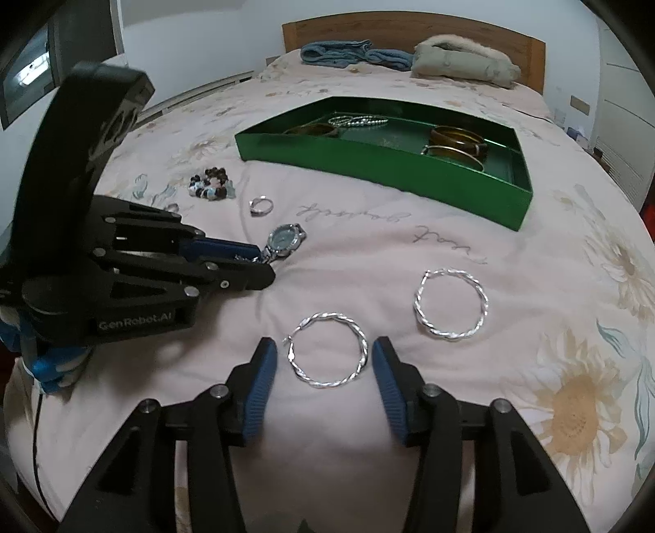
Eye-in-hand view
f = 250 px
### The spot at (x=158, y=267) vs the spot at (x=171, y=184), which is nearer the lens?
The spot at (x=158, y=267).

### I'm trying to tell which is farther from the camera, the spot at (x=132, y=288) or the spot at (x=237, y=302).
The spot at (x=237, y=302).

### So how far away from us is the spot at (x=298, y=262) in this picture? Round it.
About 14 cm.

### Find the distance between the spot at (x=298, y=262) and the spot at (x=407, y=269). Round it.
About 6 cm.

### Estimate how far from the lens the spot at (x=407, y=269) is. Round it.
About 13 cm.

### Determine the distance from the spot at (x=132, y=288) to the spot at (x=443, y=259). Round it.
About 16 cm.

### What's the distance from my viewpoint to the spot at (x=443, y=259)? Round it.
About 13 cm.

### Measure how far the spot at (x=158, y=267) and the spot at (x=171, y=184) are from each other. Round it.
About 21 cm.

